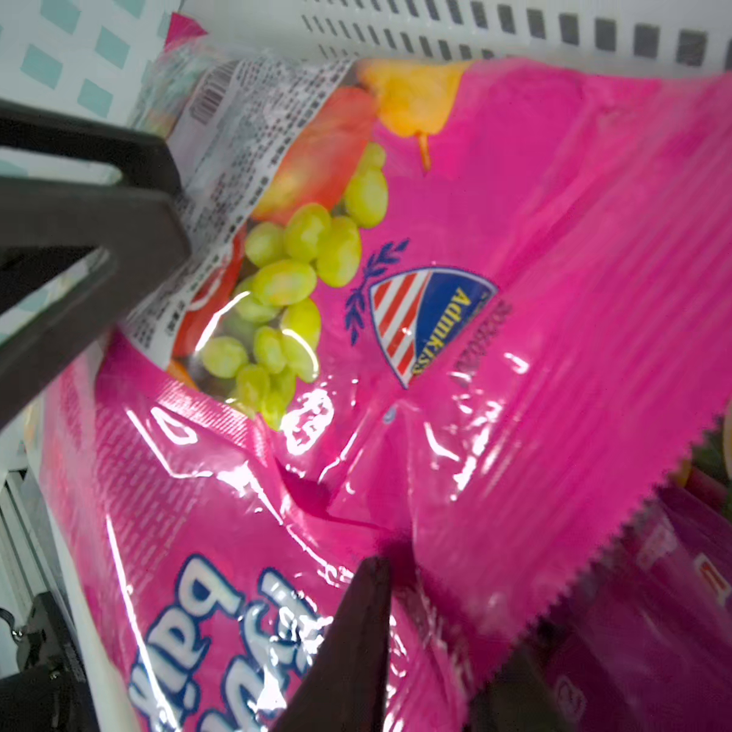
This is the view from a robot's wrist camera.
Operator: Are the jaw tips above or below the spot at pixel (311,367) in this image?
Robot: Below
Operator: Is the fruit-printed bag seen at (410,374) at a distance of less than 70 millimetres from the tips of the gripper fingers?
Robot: Yep
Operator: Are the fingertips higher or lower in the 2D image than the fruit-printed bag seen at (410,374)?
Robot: Lower
